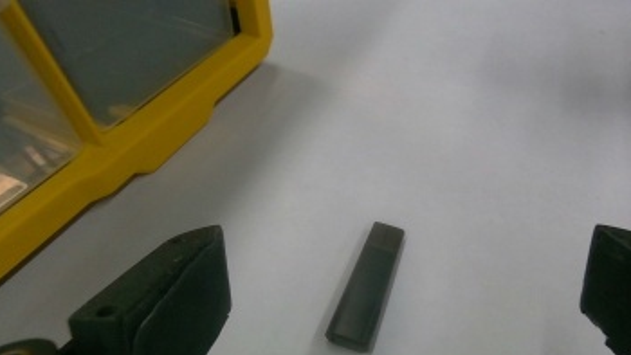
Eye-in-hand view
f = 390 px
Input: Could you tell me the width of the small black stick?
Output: The small black stick: about 0.018 m.
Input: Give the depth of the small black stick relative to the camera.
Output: Approximately 0.171 m.
